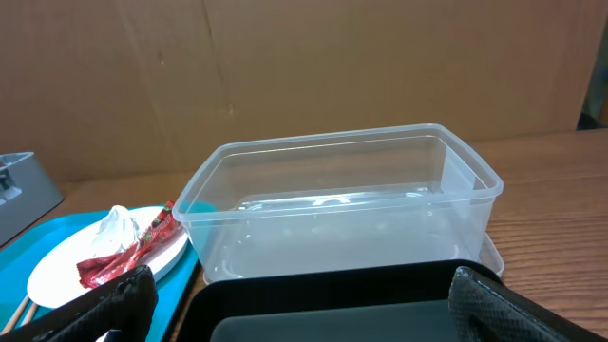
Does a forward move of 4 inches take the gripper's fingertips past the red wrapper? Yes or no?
No.
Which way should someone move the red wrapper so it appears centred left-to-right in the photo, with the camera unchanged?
Right.
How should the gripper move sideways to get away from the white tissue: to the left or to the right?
Right.
